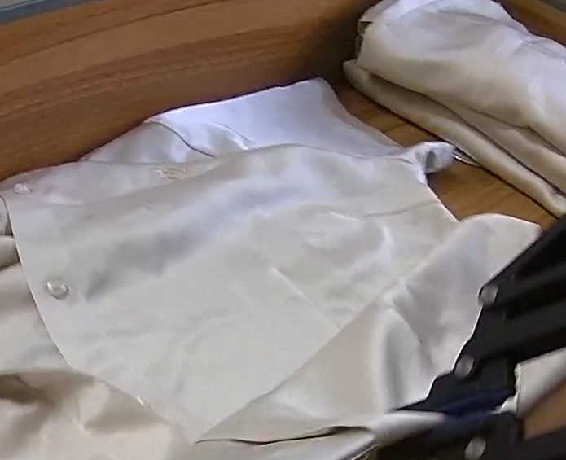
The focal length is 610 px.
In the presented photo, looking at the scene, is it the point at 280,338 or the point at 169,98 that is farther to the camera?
the point at 169,98

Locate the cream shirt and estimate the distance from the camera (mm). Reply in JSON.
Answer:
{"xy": [196, 262], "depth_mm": 366}

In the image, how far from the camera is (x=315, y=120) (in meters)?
0.53

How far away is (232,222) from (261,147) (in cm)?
10.4

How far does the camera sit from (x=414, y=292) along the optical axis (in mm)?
338

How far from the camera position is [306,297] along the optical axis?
1.173 ft

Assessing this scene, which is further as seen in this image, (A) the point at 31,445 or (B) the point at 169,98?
(B) the point at 169,98

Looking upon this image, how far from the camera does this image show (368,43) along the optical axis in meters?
0.57

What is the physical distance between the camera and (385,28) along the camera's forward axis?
57.0cm

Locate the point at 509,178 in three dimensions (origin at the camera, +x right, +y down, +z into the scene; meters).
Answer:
(0.199, -0.052, 0.512)

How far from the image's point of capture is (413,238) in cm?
41.3

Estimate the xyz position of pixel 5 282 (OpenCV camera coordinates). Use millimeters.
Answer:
(-155, 25, 316)

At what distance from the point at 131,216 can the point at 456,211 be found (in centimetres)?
24.8

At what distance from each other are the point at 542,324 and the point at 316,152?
11.97 inches

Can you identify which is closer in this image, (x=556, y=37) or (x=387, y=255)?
(x=387, y=255)

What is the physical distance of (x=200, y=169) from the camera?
0.43 m

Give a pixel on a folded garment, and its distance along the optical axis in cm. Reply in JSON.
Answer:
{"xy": [497, 91], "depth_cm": 50.9}

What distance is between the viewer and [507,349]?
0.607ft

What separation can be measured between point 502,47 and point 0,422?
1.641ft
